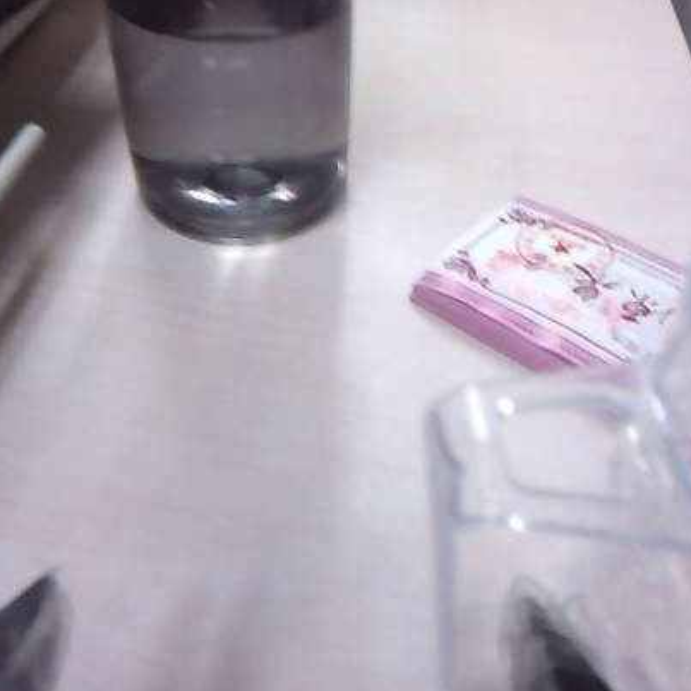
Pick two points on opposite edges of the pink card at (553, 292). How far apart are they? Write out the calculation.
Real size ≈ 6.3 cm
Edges: (454, 248), (659, 340)
Apparent size = sqrt((659 - 454)^2 + (340 - 248)^2) = 225 px
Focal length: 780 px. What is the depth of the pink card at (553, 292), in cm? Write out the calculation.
Depth = focal length * real size / apparent size = 780 * 6.3 / 225 = 21.8 cm
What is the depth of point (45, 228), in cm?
24.5
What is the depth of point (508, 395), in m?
0.195
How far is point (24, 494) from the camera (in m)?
0.177
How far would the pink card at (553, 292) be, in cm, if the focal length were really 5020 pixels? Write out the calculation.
Depth = focal length * real size / apparent size = 5020 * 6.3 / 225 = 140.6 cm
